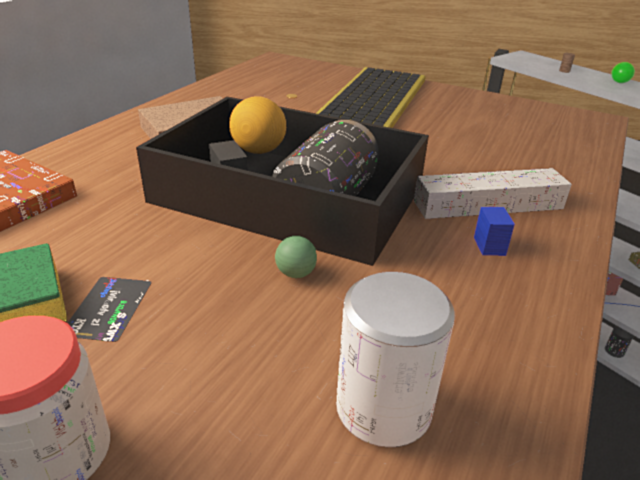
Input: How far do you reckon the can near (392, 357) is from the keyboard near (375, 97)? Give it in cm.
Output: 71.6 centimeters
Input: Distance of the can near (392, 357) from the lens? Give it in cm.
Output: 34.0 centimeters
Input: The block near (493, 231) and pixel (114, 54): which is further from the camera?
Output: Pixel (114, 54)
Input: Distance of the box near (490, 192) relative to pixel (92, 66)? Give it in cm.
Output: 87.9 centimeters
